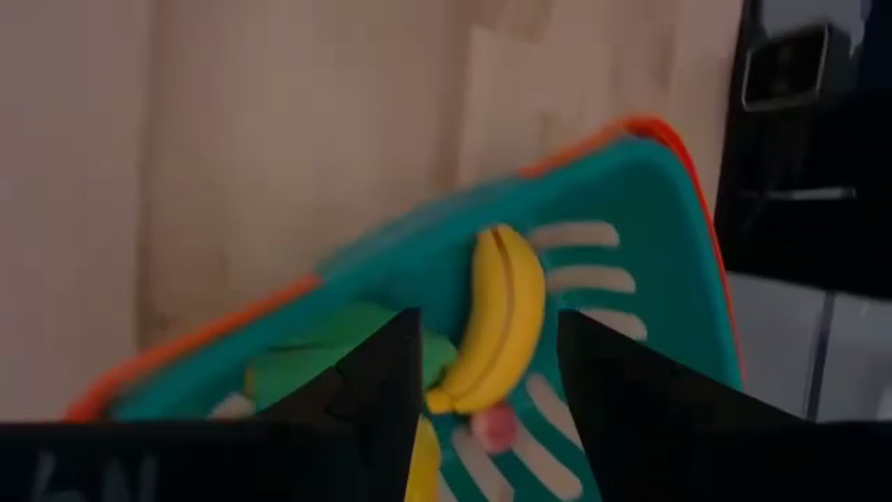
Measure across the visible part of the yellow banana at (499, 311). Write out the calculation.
Real span ≈ 9.1 cm
Edge pixels: (466, 415), (524, 238)
Span in the image = √((524 - 466)² + (415 - 238)²) = 186 px
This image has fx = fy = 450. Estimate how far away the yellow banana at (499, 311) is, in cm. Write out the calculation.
Distance from the camera = focal length · real span / span in the image = 450 · 9.1 / 186 = 22.0 cm
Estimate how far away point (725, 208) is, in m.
0.316
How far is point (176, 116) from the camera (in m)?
0.185
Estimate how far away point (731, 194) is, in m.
0.313
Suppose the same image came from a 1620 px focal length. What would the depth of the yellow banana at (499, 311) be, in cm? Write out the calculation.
Distance from the camera = focal length · real span / span in the image = 1620 · 9.1 / 186 = 79.3 cm
